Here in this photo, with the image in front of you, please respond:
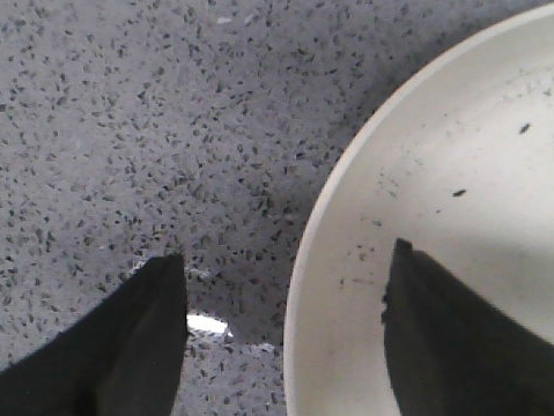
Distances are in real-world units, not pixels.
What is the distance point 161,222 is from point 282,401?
0.224ft

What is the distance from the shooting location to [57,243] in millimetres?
191

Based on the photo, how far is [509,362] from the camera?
76mm

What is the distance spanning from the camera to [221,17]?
186mm

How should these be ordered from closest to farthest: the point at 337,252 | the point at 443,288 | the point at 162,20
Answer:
1. the point at 443,288
2. the point at 337,252
3. the point at 162,20

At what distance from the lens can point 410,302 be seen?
0.344 feet

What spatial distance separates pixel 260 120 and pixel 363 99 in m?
0.034

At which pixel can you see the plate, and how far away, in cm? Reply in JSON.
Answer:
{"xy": [453, 207], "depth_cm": 17.7}

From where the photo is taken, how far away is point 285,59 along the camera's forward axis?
0.184 metres

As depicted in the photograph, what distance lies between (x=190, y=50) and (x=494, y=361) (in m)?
0.144

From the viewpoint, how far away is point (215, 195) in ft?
0.611

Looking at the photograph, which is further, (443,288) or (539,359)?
(443,288)

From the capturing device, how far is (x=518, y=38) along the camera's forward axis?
154 millimetres

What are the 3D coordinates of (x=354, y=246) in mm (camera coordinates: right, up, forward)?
(23, -12, 172)

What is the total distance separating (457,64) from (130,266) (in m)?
0.119

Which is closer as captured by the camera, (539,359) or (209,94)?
(539,359)

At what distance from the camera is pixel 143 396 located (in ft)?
0.302

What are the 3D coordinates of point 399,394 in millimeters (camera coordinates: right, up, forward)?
(23, -35, 110)
